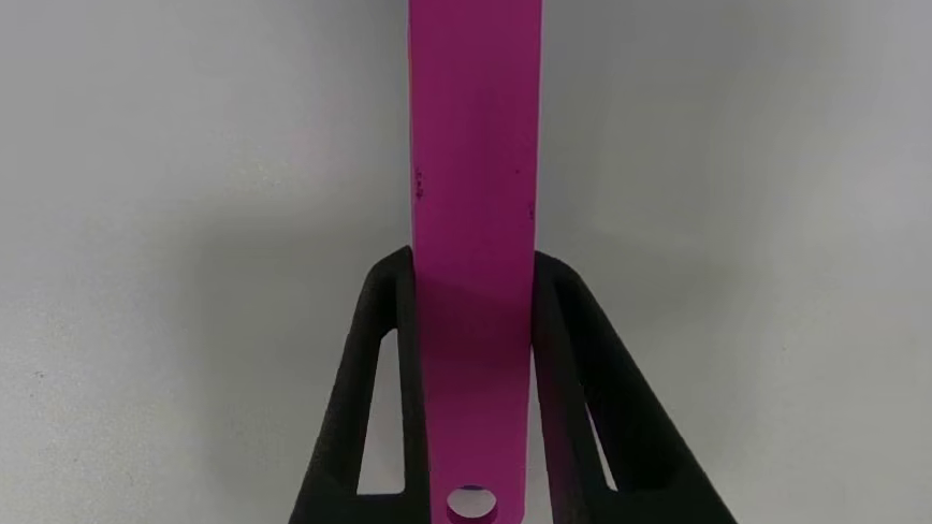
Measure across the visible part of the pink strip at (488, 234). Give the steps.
Physical span ≈ 1.9 cm
Opposite edges: (413, 234), (534, 234)
Span in pixels = 534 − 413 = 121 px
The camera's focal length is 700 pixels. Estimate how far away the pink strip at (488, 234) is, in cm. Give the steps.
Distance from the camera = focal length × physical span / span in pixels = 700 × 1.9 / 121 = 11.0 cm
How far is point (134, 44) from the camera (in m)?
0.128
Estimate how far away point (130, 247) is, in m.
0.132
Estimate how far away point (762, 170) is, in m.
0.137
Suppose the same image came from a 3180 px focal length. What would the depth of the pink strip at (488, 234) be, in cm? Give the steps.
Distance from the camera = focal length × physical span / span in pixels = 3180 × 1.9 / 121 = 49.9 cm
